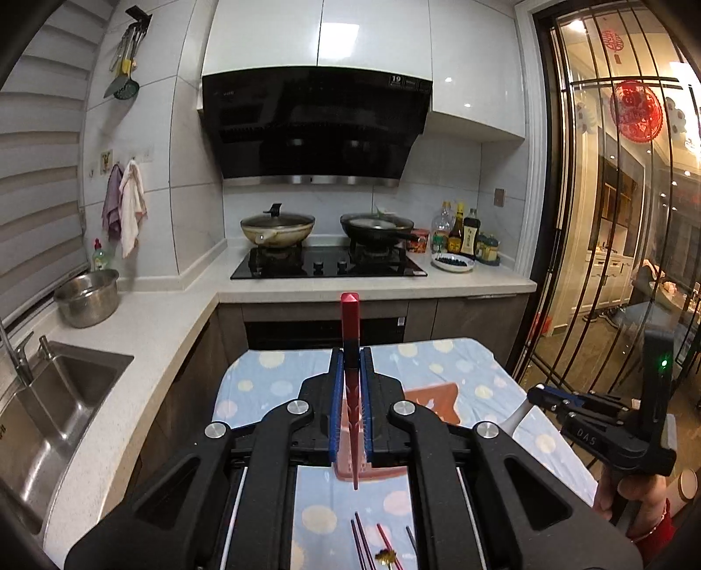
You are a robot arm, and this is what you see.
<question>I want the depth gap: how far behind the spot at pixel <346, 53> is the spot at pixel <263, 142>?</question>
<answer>304 mm.</answer>
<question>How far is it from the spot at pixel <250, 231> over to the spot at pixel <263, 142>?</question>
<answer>430 mm.</answer>
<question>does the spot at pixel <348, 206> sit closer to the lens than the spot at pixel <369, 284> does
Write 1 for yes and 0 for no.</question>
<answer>0</answer>
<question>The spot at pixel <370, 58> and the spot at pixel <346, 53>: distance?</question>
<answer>94 mm.</answer>
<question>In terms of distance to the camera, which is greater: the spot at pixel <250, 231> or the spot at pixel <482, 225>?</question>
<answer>The spot at pixel <482, 225>.</answer>
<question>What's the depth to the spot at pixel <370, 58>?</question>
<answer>758 mm.</answer>
